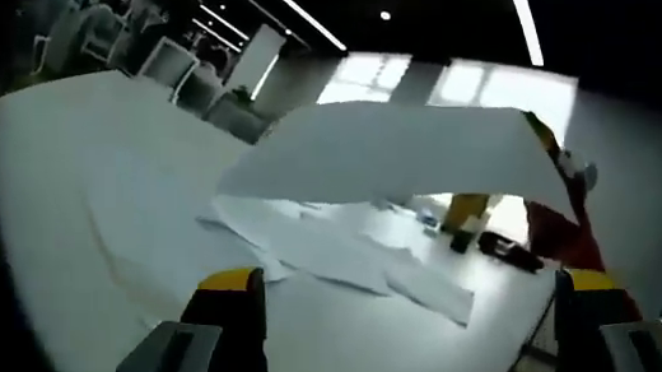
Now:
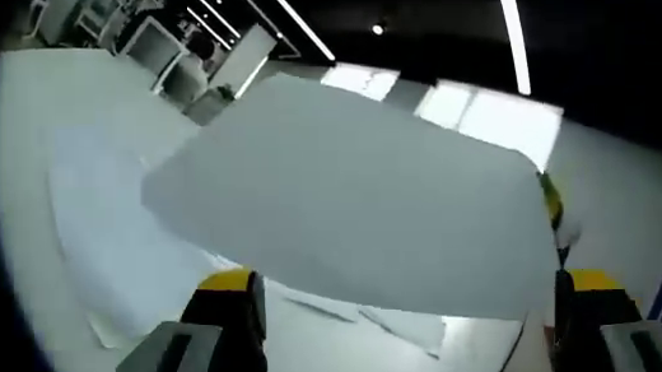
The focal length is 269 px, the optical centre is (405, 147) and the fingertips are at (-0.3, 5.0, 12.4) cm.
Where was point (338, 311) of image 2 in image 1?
[369, 285]
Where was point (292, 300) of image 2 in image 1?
[325, 278]
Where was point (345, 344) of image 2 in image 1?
[375, 316]
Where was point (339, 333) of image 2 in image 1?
[368, 308]
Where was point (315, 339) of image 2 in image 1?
[346, 313]
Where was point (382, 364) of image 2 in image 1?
[408, 339]
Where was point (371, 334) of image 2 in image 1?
[399, 307]
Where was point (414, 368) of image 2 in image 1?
[441, 341]
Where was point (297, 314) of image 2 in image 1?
[329, 292]
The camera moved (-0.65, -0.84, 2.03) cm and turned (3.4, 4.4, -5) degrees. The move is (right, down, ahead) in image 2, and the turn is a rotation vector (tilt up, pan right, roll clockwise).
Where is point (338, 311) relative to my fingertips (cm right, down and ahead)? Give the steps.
Match in image 1: (369, 285)
Lens distortion: too large to triangulate
Depth ≈ 30.8 cm
Right of the camera ≈ -9.2 cm
Down from the camera ≈ 22.4 cm
Offset = (right, down, depth) - fingertips = (-9.2, 22.4, 30.8) - (-0.3, 5.0, 12.4) = (-8.9, 17.4, 18.4) cm
Between the fingers? no
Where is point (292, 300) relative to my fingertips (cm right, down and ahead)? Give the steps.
Match in image 1: (325, 278)
Lens distortion: too large to triangulate
Depth ≈ 26.4 cm
Right of the camera ≈ -13.6 cm
Down from the camera ≈ 18.4 cm
Offset = (right, down, depth) - fingertips = (-13.6, 18.4, 26.4) - (-0.3, 5.0, 12.4) = (-13.3, 13.4, 14.0) cm
Between the fingers? no
